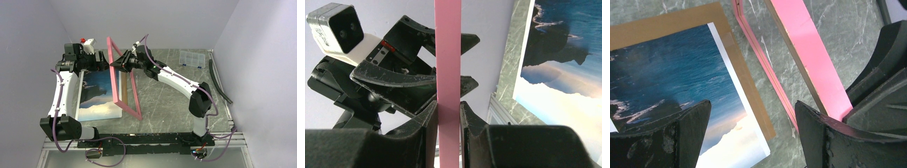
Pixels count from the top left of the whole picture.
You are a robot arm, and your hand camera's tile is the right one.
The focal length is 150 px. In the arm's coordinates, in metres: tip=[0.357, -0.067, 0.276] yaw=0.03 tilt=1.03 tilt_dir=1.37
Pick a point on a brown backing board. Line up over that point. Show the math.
Brown backing board: pixel (747, 80)
Going straight down, the gripper lands at: (721, 100)
Gap right in the picture ≈ 0.069 m
Gap up in the picture ≈ 0.054 m
Picture right, in the arm's axes = (cos(yaw), sin(yaw)) = (cos(0.03), sin(0.03)) = (1.000, 0.030)
Picture up, in the arm's axes = (-sin(yaw), cos(yaw)) = (-0.030, 1.000)
Move = gap right × picture right + gap up × picture up = 0.069 × (1.000, 0.030) + 0.054 × (-0.030, 1.000) = (0.067, 0.056) m
Target = tip + move = (0.357, -0.067) + (0.067, 0.056) = (0.424, -0.011) m
Distance to move = √(0.067² + 0.056²) = 0.087 m
Lined up before the move (within 0.02 m)? 0.087 ≥ 0.02, so no
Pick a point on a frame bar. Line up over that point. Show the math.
Frame bar: pixel (809, 59)
Going straight down, the gripper lands at: (721, 100)
Gap right in the picture ≈ 0.024 m
Gap up in the picture ≈ 0.031 m
Picture right, in the arm's axes = (cos(yaw), sin(yaw)) = (cos(0.03), sin(0.03)) = (1.000, 0.030)
Picture up, in the arm's axes = (-sin(yaw), cos(yaw)) = (-0.030, 1.000)
Move = gap right × picture right + gap up × picture up = 0.024 × (1.000, 0.030) + 0.031 × (-0.030, 1.000) = (0.023, 0.032) m
Target = tip + move = (0.357, -0.067) + (0.023, 0.032) = (0.380, -0.035) m
Distance to move = √(0.023² + 0.032²) = 0.039 m
Lined up before the move (within 0.02 m)? 0.039 ≥ 0.02, so no
